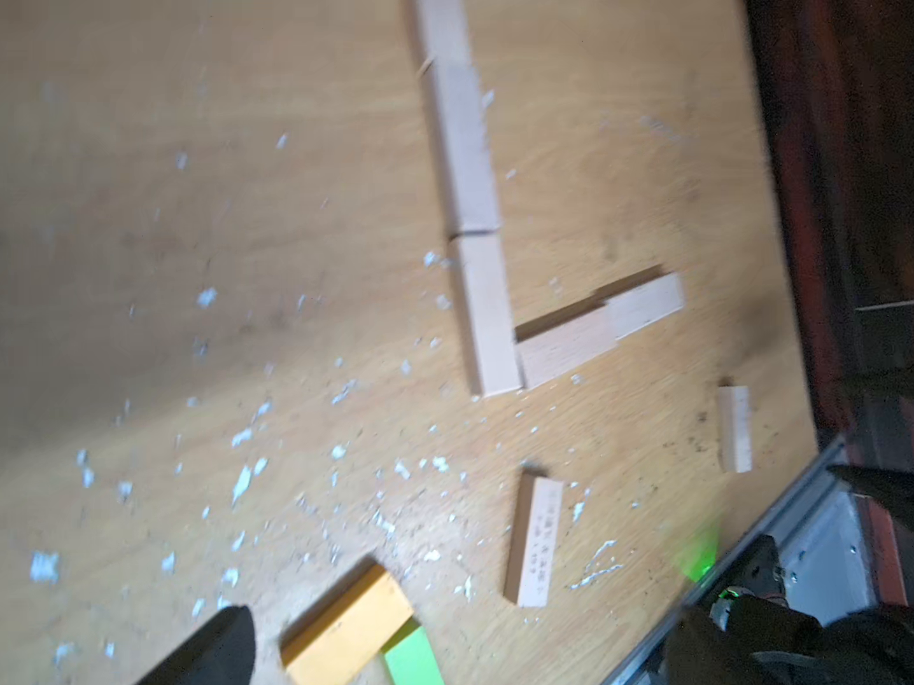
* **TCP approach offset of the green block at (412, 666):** 7.9cm
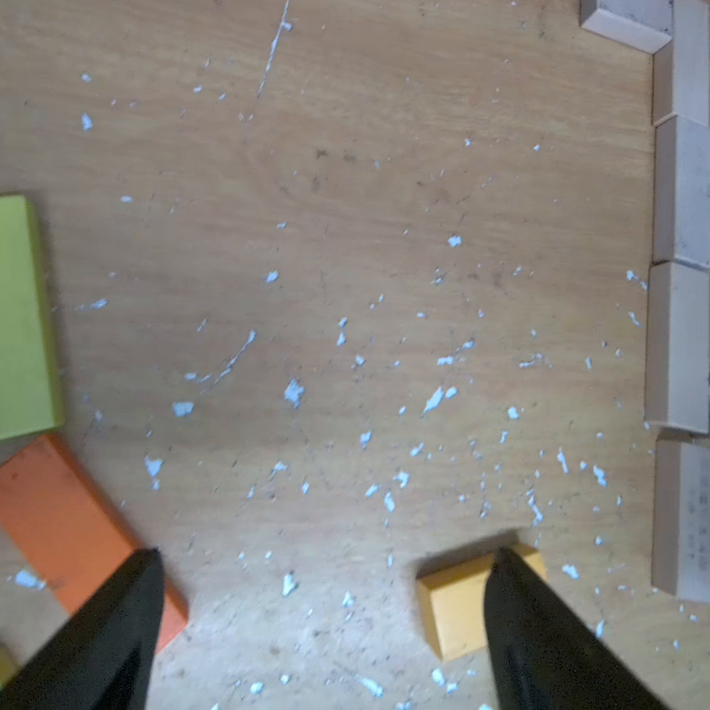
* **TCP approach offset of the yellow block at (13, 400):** 7.4cm
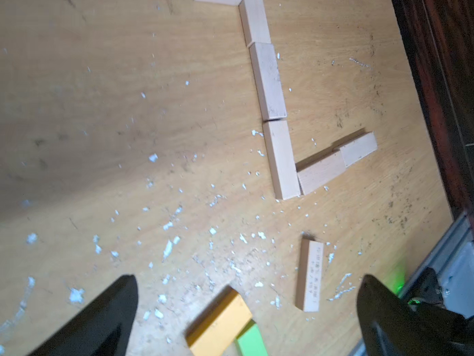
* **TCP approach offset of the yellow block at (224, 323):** 6.6cm
